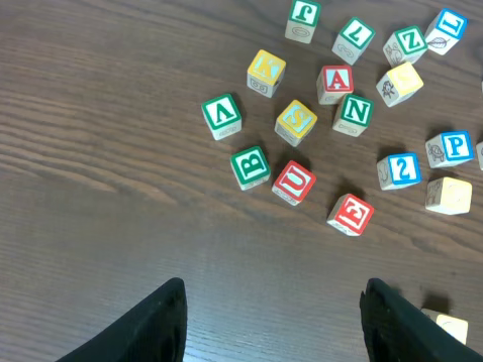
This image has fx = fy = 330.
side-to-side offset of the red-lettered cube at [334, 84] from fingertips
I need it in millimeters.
Probably 64 millimeters to the right.
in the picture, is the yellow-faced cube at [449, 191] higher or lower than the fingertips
In the picture, the yellow-faced cube at [449, 191] appears higher than the fingertips.
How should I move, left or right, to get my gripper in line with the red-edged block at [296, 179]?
It's right for the red-edged block at [296, 179].
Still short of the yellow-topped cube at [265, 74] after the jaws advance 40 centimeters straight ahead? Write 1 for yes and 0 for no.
0
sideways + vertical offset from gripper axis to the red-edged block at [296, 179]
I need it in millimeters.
The in-plane displacement from the gripper axis to the red-edged block at [296, 179] amounts to 24 millimeters to the right and 61 millimeters down.
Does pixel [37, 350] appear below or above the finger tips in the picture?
In the picture, pixel [37, 350] is below the finger tips.
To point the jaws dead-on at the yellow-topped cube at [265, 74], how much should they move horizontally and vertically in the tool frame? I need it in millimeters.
You'd move 6 millimeters to the left and 25 millimeters up.
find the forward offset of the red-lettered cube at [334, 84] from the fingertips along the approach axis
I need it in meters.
Approximately 0.268 meters.
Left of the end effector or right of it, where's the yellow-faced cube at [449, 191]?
Pretty sure it's right.
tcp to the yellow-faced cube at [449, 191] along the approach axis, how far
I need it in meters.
Roughly 0.211 meters.
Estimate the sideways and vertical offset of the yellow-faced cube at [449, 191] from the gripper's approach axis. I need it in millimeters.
To center the yellow-faced cube at [449, 191] on the tool axis, the gripper moves 173 millimeters to the right and 75 millimeters down.
